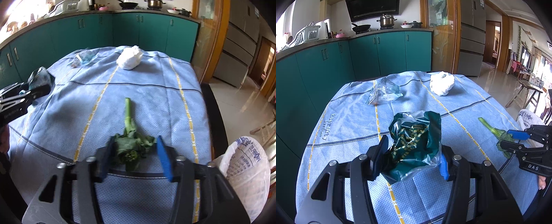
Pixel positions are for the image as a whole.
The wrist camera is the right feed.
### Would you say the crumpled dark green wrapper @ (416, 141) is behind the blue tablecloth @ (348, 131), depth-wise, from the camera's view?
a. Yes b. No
b

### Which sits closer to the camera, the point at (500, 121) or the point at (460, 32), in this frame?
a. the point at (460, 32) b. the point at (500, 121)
b

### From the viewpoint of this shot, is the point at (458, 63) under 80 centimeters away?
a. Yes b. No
b

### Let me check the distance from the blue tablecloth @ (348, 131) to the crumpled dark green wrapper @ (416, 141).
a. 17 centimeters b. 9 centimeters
a

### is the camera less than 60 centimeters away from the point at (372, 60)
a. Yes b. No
b

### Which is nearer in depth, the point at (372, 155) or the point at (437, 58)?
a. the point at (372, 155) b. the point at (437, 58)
a

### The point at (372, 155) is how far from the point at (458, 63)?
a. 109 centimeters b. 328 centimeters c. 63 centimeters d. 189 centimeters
d

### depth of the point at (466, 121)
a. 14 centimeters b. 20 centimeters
b

